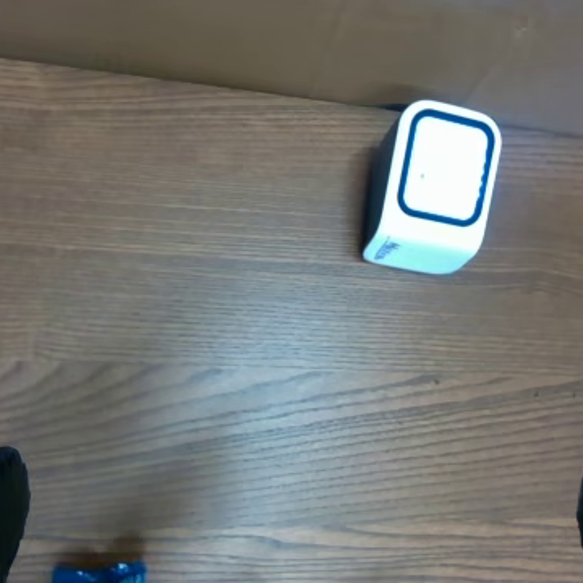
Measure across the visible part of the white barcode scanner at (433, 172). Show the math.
Actual size ≈ 13.9 cm
Edge pixels: (415, 271), (447, 104)
Size in pixels = sqrt((447 - 415)^2 + (271 - 104)^2) = 170 px
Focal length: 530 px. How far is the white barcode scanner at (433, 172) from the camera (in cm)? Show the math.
Distance from the camera = focal length * actual size / size in pixels = 530 * 13.9 / 170 = 43.3 cm
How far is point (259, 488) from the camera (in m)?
0.404
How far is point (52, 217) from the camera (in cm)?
42.1
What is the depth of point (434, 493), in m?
0.432
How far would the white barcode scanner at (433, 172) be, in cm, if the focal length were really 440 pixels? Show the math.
Distance from the camera = focal length * actual size / size in pixels = 440 * 13.9 / 170 = 36.0 cm
